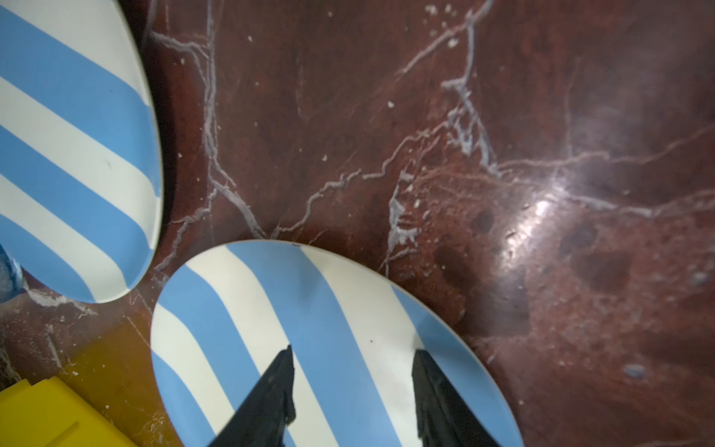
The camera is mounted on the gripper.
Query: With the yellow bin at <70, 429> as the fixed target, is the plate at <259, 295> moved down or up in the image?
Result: Down
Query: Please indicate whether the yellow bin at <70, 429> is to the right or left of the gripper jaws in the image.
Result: Left
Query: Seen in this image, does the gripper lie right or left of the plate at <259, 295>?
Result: Right
